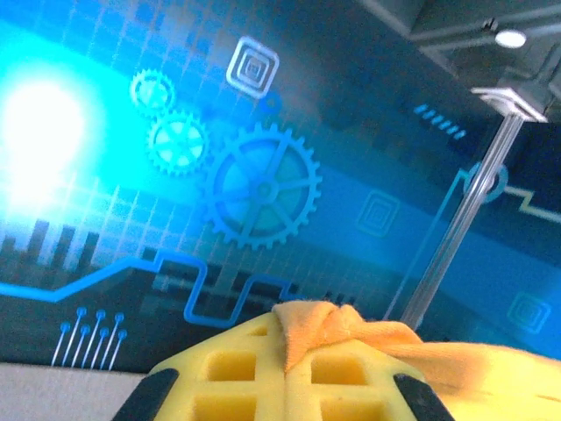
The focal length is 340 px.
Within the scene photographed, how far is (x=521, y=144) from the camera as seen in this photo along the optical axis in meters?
0.921

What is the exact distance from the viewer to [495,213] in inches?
36.48

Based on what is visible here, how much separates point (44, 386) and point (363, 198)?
30.71 inches

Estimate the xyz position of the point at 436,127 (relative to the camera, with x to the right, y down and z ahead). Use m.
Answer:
(0.405, -0.213, 0.879)

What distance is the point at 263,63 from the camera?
2.202 ft

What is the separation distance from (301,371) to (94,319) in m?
0.770

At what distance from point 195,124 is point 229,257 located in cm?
30.1

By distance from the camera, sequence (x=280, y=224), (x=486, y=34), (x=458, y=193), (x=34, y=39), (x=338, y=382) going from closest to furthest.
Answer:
1. (x=338, y=382)
2. (x=34, y=39)
3. (x=280, y=224)
4. (x=458, y=193)
5. (x=486, y=34)

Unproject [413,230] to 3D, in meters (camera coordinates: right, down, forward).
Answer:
(0.374, 0.057, 0.959)

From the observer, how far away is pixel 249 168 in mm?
730

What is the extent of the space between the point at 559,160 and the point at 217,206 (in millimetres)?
839

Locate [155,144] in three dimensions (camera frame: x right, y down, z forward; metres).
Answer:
(-0.236, -0.124, 0.643)

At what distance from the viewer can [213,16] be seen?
61.2 centimetres

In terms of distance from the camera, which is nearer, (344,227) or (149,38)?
(149,38)

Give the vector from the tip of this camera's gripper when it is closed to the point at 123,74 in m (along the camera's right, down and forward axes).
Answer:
(-0.274, -0.270, 0.495)

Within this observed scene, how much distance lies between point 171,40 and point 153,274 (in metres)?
0.457

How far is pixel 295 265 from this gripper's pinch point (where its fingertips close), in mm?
766

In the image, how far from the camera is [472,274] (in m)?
0.936

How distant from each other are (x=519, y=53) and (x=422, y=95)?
343.8cm

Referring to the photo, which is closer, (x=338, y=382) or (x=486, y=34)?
(x=338, y=382)

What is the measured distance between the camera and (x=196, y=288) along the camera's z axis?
767 mm

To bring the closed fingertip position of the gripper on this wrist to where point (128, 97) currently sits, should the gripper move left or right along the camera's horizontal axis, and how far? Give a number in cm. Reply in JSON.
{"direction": "left", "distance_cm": 27.1}

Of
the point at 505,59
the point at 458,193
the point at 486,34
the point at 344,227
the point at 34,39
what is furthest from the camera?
the point at 505,59

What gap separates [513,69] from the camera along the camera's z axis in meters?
3.351

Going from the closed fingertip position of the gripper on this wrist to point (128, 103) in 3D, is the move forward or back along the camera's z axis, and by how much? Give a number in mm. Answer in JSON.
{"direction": "forward", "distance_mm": 511}

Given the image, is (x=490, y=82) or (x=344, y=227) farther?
(x=490, y=82)

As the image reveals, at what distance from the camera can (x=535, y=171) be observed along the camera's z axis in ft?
2.864
